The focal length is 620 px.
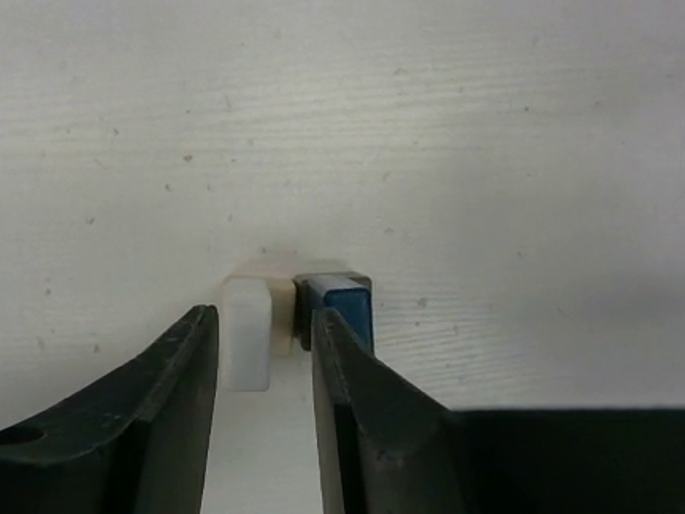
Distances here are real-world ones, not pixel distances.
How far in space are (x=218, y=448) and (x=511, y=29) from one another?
9.13 inches

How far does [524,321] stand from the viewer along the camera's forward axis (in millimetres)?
294

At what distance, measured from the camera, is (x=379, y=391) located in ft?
0.305

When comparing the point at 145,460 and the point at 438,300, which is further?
the point at 438,300

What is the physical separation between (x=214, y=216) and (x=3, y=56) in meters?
0.113

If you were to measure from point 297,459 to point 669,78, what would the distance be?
24.8 centimetres

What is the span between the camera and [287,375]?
10.87 inches

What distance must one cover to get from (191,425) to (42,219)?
0.616 feet

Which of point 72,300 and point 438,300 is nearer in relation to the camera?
point 72,300

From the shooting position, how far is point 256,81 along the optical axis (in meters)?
0.270

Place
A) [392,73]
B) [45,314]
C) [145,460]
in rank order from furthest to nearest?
[392,73]
[45,314]
[145,460]

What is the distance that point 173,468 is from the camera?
0.299 feet

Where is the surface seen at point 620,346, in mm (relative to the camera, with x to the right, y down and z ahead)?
(131, 42, 302)

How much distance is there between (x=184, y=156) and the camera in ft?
0.872

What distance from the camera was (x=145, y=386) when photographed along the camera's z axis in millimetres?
92

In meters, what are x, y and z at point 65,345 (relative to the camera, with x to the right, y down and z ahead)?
(-0.121, 0.038, 0.260)

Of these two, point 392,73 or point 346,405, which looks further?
point 392,73

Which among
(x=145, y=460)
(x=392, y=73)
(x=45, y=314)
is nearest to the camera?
(x=145, y=460)

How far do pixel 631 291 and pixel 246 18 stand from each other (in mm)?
218

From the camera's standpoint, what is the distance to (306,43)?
273 mm

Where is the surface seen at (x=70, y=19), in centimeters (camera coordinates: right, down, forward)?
(-11.7, -10.2, 25.6)

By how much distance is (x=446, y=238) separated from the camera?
0.286 metres

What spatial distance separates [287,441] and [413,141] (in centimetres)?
14.6
